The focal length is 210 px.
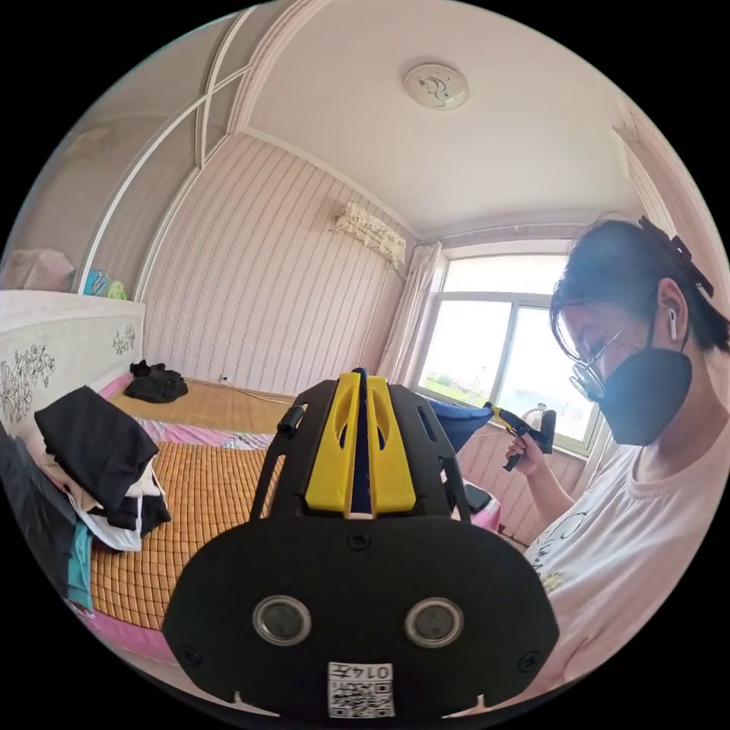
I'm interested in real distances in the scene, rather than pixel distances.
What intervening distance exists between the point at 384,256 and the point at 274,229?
4.381ft

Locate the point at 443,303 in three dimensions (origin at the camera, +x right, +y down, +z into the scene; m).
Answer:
(1.004, -0.919, 2.653)

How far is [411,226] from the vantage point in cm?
251.6

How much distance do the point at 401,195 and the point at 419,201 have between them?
0.745 ft

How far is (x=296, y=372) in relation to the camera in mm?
2057

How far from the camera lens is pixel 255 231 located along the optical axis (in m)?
1.459

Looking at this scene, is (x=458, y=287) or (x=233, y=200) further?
(x=458, y=287)

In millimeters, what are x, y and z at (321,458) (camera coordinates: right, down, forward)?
(-17, 31, 73)

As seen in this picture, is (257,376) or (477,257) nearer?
(257,376)

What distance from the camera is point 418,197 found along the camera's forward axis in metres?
1.931

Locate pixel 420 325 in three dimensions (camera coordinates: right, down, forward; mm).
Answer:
(669, -598, 2620)

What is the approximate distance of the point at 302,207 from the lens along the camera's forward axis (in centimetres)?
163.8

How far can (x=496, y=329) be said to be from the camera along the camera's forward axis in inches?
81.13

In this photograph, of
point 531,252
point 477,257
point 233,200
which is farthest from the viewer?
point 477,257

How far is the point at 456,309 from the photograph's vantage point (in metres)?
2.492

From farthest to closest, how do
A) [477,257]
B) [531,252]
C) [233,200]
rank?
1. [477,257]
2. [531,252]
3. [233,200]

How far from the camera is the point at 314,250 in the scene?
6.102ft

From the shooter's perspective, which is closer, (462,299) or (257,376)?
(257,376)

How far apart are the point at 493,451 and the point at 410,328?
167.4 cm

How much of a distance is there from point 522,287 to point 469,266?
809 millimetres

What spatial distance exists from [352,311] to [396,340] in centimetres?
65.3

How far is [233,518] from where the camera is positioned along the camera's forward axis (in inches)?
19.74

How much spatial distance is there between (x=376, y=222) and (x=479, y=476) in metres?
2.877
